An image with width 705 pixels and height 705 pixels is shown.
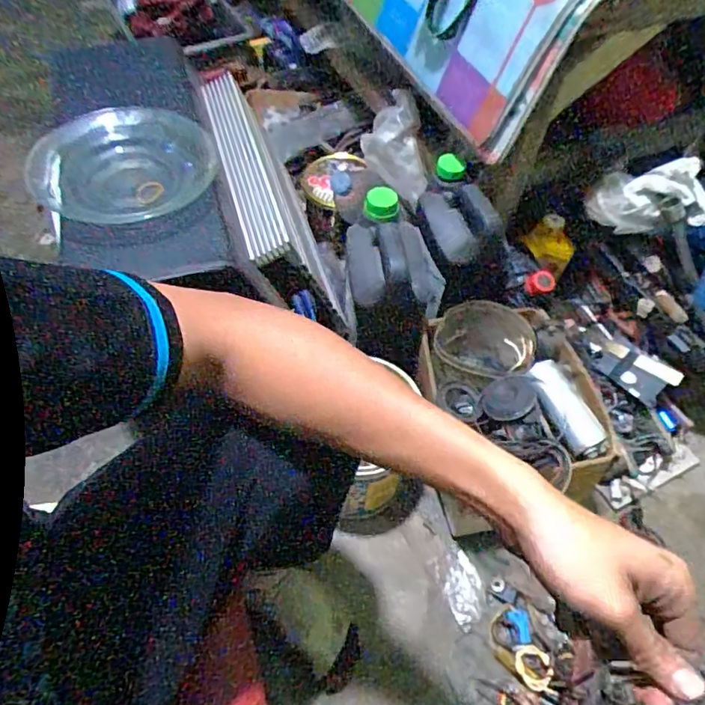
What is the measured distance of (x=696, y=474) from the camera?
35.11 inches

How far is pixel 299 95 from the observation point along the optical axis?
136.3cm

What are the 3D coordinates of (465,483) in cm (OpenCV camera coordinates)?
(6.9, 8.0, 32.6)

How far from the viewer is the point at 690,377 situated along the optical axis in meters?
0.849

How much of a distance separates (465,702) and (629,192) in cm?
76.5

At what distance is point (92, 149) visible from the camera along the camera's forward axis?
68.1 centimetres

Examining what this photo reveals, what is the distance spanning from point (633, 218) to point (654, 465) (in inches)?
15.96

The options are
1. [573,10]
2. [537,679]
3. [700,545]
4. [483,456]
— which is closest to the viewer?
[483,456]

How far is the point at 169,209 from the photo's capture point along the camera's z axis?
626 millimetres

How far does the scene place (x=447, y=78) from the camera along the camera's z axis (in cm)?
82.7

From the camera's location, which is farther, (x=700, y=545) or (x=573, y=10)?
(x=700, y=545)

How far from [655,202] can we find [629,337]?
0.733 feet

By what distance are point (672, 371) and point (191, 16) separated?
1715 millimetres

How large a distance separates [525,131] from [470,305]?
9.95 inches

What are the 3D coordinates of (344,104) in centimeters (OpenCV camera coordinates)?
(-1.8, -57.3, 123.4)

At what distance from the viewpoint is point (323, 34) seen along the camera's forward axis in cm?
123.7

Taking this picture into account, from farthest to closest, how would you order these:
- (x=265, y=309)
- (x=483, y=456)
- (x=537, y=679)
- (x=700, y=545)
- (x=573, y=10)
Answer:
(x=700, y=545) → (x=537, y=679) → (x=573, y=10) → (x=265, y=309) → (x=483, y=456)

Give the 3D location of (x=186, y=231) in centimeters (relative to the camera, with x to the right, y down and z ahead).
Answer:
(-19.8, -14.5, 63.9)

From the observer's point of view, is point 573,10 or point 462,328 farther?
point 462,328

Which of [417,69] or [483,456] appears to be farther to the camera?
[417,69]

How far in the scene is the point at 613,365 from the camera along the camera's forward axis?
91.0 centimetres

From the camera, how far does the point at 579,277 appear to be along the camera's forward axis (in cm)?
93.8

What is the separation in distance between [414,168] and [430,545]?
0.646 meters
